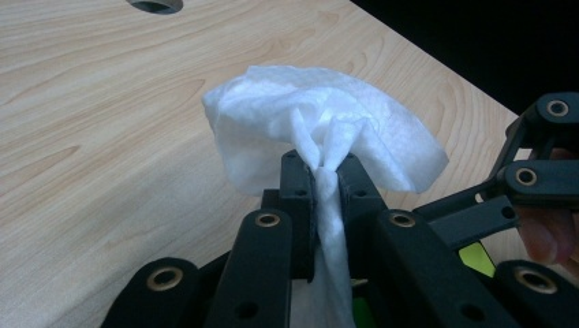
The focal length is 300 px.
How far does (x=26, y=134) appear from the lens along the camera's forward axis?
15.7 centimetres

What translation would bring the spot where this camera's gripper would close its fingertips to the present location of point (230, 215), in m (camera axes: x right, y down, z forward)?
(-0.044, 0.023, 0.055)

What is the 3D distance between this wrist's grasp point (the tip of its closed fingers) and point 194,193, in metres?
0.086

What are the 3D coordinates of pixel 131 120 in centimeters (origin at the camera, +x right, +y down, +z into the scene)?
(-9.7, -2.7, 18.3)

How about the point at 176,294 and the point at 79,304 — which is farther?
the point at 79,304

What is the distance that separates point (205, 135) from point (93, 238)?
0.086 m

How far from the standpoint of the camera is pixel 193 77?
0.223 meters

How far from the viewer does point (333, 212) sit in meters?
0.083

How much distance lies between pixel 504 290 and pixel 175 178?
0.515 feet

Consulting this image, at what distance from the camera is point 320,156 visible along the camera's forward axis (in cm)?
9.5

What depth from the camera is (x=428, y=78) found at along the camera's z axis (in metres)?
0.349

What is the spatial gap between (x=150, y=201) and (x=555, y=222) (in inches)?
6.70

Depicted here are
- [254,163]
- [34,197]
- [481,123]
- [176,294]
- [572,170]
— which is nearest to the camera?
[176,294]

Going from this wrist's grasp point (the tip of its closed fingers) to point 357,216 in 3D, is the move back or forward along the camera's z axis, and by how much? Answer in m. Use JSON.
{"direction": "back", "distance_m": 0.036}

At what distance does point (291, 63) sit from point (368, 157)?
7.78 inches

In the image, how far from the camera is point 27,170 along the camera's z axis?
147mm

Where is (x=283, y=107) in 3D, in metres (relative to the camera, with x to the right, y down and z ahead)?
(-0.002, -0.019, 0.098)

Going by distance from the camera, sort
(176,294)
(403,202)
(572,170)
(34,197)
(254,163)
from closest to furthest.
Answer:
(176,294) → (572,170) → (254,163) → (34,197) → (403,202)

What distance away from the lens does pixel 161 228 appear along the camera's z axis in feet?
0.496

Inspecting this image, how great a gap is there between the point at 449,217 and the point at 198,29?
0.840 feet

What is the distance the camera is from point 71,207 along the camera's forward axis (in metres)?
0.144

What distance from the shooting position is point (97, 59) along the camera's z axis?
0.203 metres

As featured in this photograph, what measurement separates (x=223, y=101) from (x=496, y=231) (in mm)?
91

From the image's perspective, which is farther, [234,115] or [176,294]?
[234,115]

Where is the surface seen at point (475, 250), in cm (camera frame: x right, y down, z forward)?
(5.3, 2.5, 8.4)

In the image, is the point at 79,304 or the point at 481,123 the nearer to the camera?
the point at 79,304

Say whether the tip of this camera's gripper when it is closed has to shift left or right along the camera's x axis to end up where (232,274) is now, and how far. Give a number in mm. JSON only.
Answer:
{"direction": "left", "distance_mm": 21}
